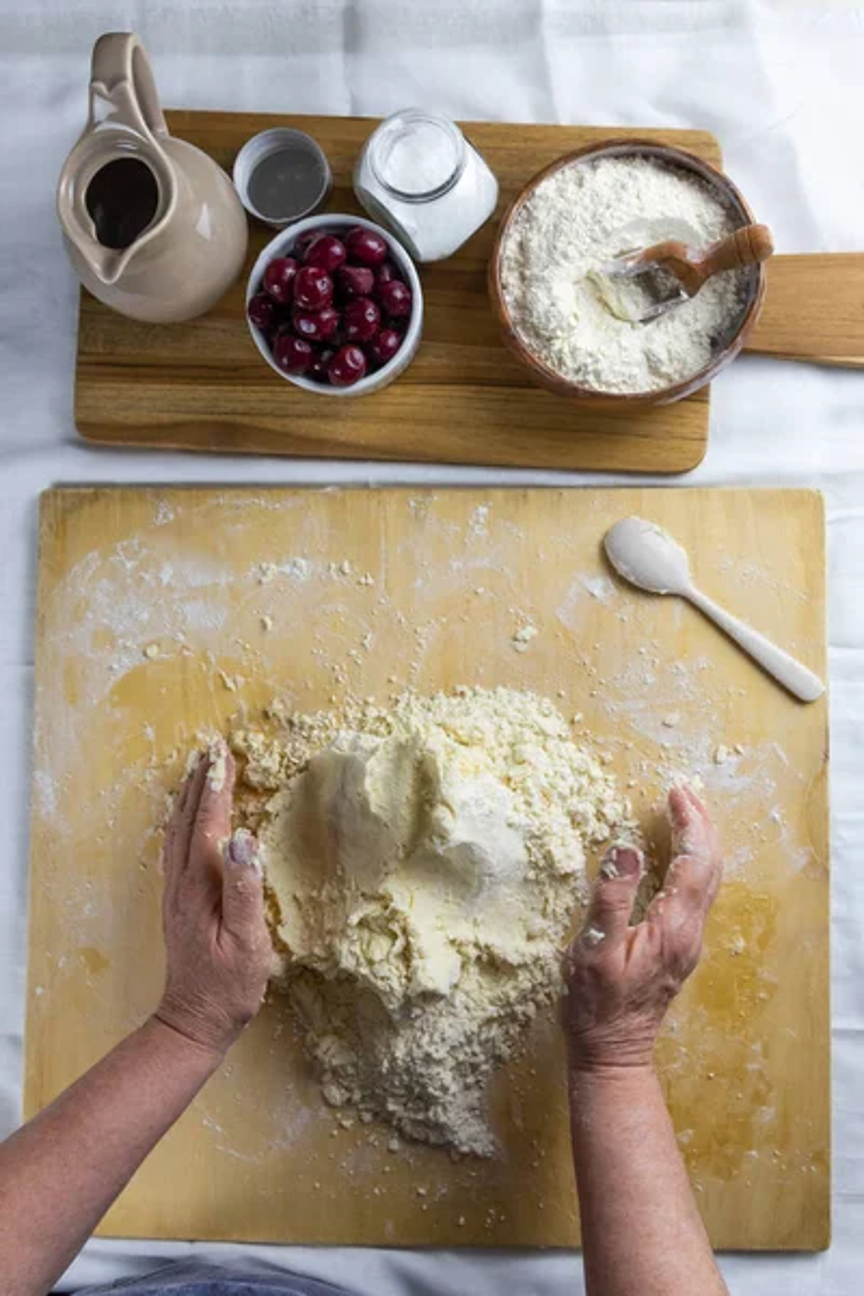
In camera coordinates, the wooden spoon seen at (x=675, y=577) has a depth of 125.5cm.
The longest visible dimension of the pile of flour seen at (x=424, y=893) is 28.3cm.
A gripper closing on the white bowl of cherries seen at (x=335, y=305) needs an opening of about 11.7cm.
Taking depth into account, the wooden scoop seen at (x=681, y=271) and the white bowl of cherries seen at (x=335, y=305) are 22.0cm apart.
